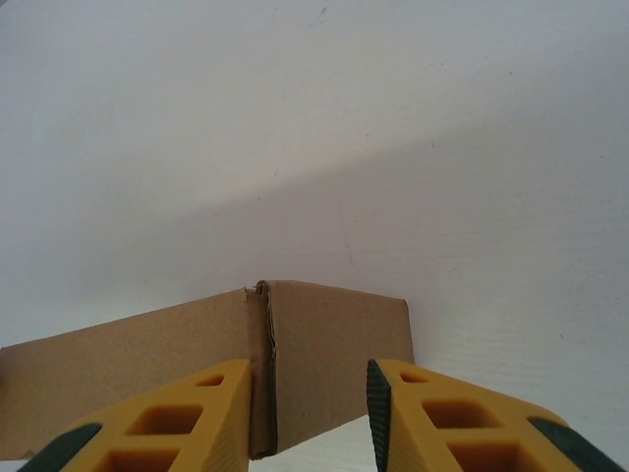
Q1. For the paper box near (334, 334) and the point at (58, 28), which is farther from the camera?
A1. the point at (58, 28)

Q2. The point at (329, 190): how much farther than the point at (567, 444)?
A2. roughly 13.9cm

Q3. Distance of the point at (35, 184) from the lens?
A3. roughly 36.0cm

Q4. For the point at (255, 237) and the point at (7, 312), which is farther from the camera?
A4. the point at (7, 312)

Q5. What is the depth value of the point at (288, 75)?
A5. roughly 22.2cm

Q6. need distance the paper box near (334, 334) to the point at (288, 75)
A6. roughly 16.6cm

